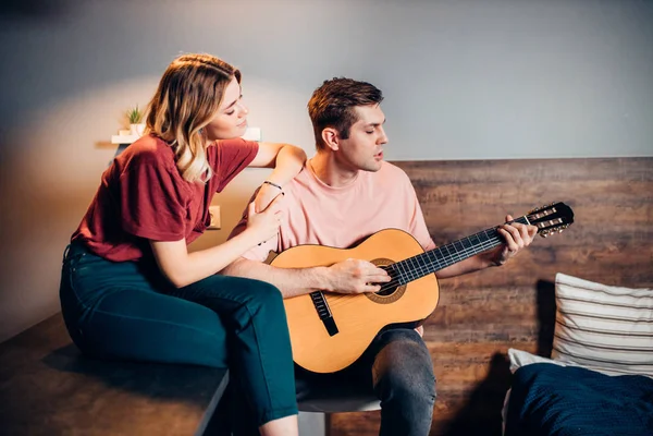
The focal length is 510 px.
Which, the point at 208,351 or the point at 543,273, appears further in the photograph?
the point at 543,273

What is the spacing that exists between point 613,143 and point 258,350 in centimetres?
171

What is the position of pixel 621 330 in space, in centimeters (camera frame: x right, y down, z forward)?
(107, 41, 185)

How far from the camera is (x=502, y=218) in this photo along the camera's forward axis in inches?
79.8

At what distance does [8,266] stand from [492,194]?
2.02m

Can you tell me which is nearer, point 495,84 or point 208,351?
point 208,351

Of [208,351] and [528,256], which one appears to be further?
[528,256]

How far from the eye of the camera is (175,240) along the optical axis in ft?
3.77

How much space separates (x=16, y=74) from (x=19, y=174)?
0.41 m

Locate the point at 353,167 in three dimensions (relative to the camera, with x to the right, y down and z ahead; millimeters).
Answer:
(89, -170, 1710)

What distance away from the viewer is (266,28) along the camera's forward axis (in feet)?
6.71

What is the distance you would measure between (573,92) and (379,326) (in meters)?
1.29

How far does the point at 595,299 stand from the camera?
1900mm

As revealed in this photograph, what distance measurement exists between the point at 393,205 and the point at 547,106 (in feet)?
2.72

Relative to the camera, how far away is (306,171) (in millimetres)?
1766

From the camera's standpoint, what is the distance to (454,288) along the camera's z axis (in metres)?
2.04

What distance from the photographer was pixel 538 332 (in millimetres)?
2047

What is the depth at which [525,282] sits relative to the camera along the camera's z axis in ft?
6.66

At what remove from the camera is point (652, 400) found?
62.6 inches

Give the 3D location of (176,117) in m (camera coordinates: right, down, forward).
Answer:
(-0.37, -0.25, 1.26)

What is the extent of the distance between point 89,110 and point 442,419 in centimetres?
193
